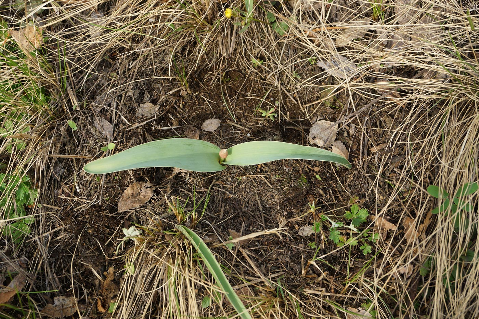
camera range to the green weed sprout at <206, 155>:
13.4 in
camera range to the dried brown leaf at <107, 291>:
13.7 in
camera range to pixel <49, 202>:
14.7 in
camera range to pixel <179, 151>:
12.8 in
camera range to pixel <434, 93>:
14.7 in
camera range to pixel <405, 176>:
14.5 in
